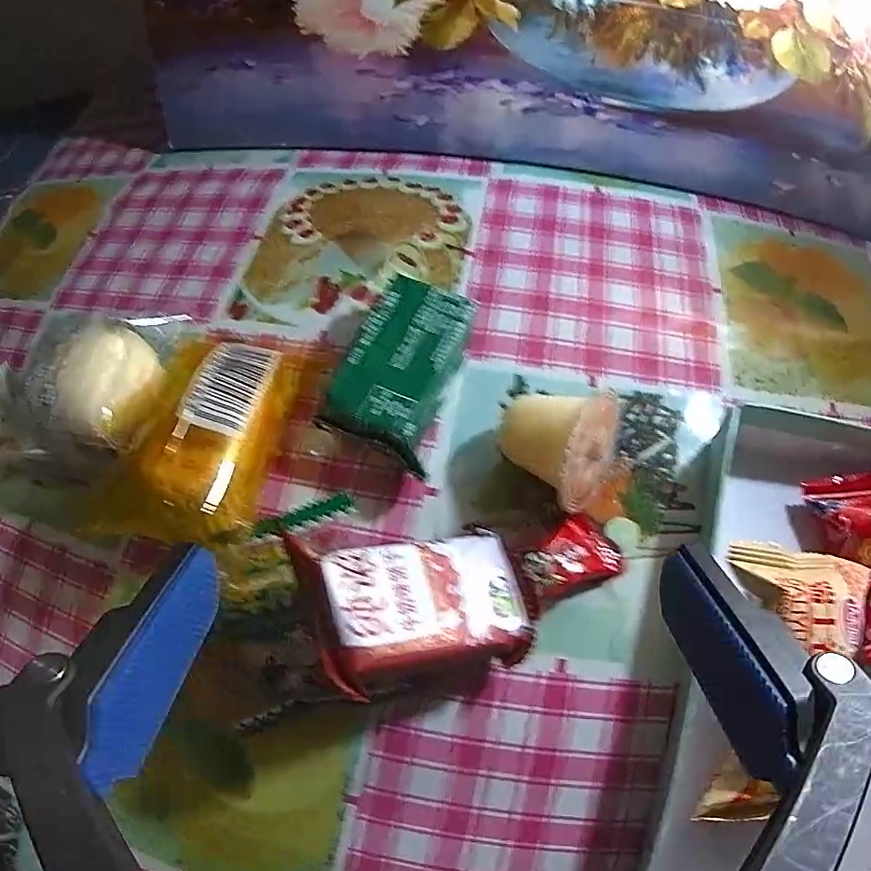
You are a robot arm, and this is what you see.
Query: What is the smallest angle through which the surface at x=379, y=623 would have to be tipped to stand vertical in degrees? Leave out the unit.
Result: 60
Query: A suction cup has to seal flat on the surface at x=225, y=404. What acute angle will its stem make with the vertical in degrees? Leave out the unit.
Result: 26
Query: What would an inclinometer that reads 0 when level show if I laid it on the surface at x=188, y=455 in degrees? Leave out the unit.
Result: 16
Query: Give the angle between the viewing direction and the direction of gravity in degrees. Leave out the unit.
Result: 25
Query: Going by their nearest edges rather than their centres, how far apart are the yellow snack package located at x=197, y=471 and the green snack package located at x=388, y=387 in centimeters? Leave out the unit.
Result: 1.3
